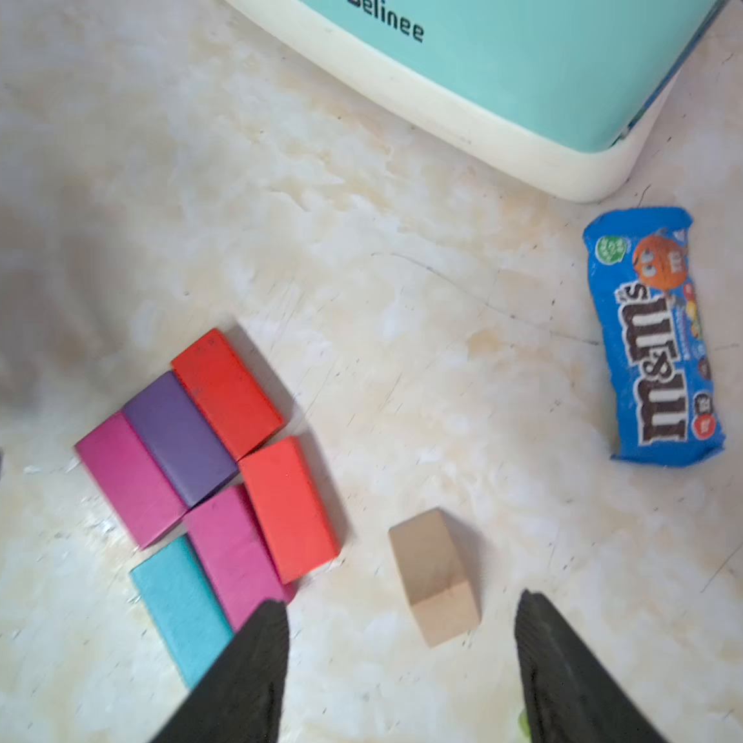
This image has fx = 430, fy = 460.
Is the breadth of the tan wedge smaller than 8 cm? Yep
please estimate depth for the tan wedge
Answer in a sentence. I'd say 20.3 cm.
